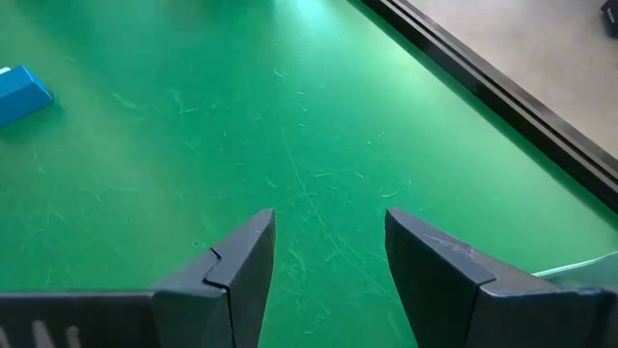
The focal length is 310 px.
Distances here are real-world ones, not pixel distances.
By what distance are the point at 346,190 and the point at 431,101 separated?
0.149 meters

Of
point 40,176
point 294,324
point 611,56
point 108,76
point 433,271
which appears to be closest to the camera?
point 433,271

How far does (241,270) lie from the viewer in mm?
65

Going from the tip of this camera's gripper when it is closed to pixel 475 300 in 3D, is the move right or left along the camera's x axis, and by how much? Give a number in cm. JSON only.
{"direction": "right", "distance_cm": 2.3}

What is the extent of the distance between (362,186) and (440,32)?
0.231m

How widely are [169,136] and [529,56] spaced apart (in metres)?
2.047

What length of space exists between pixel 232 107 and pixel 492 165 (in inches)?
10.66

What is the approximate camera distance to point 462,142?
320 millimetres

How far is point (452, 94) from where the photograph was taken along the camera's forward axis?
0.349 metres

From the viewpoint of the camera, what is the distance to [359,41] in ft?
1.252

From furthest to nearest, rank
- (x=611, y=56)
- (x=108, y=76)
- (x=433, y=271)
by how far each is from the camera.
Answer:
(x=611, y=56) → (x=108, y=76) → (x=433, y=271)

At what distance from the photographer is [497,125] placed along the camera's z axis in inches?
13.08

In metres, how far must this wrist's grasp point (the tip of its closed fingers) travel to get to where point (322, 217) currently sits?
0.169

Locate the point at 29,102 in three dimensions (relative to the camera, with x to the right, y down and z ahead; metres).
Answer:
(-0.269, -0.066, 0.302)

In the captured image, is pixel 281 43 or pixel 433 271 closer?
pixel 433 271

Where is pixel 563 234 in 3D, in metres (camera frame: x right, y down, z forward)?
(0.232, 0.057, 0.276)

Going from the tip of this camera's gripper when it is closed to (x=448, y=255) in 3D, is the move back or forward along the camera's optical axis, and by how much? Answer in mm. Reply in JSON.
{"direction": "back", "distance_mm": 39}

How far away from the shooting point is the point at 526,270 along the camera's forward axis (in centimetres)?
26.1

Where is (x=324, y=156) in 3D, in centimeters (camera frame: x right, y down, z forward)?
(2.0, -1.4, 30.4)

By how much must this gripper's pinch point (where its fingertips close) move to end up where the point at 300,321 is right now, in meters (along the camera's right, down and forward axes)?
(-0.013, 0.097, 0.128)

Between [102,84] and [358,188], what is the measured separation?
0.955 ft

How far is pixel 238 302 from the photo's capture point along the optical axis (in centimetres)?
6.3

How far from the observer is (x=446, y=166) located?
0.305 meters

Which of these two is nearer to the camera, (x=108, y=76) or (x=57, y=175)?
(x=57, y=175)

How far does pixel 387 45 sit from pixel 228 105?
0.680 feet

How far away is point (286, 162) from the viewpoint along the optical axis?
29.9 centimetres

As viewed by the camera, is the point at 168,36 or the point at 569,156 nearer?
the point at 569,156
